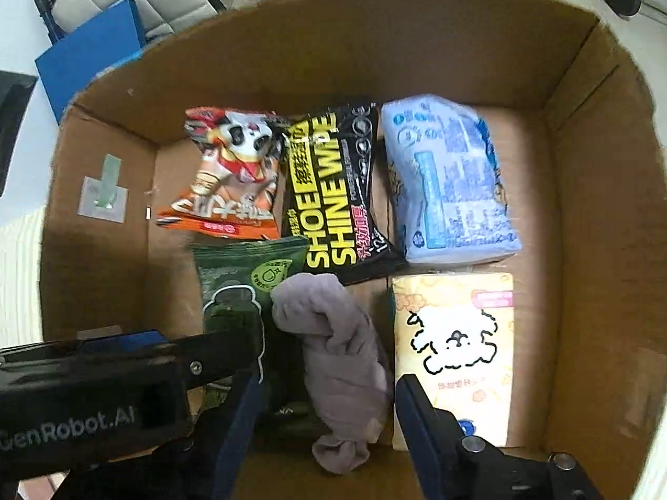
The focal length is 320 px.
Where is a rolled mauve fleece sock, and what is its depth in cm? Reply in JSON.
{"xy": [338, 355], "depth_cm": 17.4}
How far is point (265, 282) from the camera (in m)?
0.185
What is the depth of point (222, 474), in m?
0.073
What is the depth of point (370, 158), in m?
0.183
